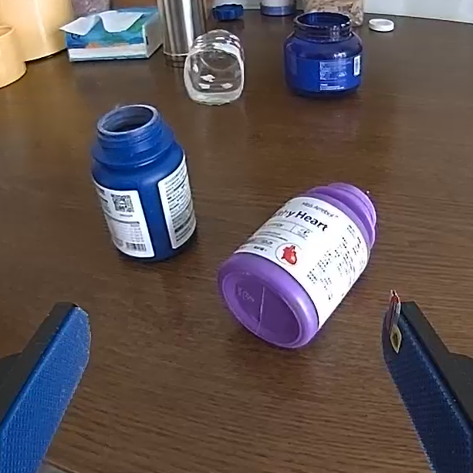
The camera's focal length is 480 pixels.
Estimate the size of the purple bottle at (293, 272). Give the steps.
Real size ≈ 10.8 cm
Edge pixels: (244, 327), (366, 194)
Size in pixels = √((366 − 244)² + (327 − 194)²) = 180 px
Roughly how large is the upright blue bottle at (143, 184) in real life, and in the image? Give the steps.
Real size ≈ 10.8 cm
Edge pixels: (121, 105), (165, 260)
Size in pixels = √((165 − 121)² + (260 − 105)²) = 161 px
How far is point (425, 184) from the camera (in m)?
0.369
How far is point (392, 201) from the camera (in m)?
0.357
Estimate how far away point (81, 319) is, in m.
0.109
